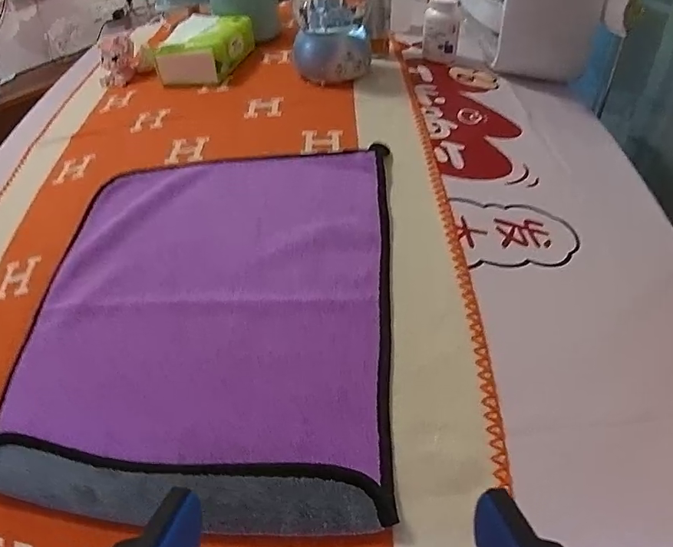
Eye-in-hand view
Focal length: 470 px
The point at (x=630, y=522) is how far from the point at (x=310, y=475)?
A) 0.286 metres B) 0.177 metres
B) 0.177 metres
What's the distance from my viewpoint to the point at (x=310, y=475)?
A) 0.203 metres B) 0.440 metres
A) 0.203 metres
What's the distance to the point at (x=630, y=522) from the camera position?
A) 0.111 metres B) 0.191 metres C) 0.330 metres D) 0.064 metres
B) 0.191 metres
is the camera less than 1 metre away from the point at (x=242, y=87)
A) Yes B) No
A) Yes
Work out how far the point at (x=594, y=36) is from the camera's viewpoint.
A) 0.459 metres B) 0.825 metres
A) 0.459 metres
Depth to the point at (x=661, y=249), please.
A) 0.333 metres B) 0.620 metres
A) 0.333 metres
